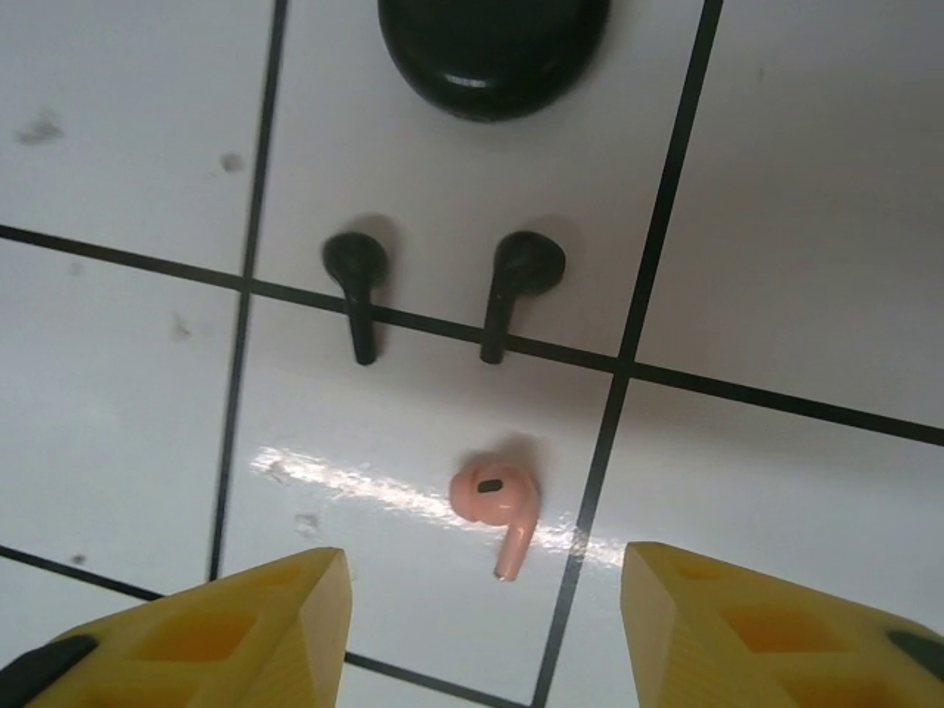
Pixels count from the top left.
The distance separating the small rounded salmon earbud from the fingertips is 0.046 meters.
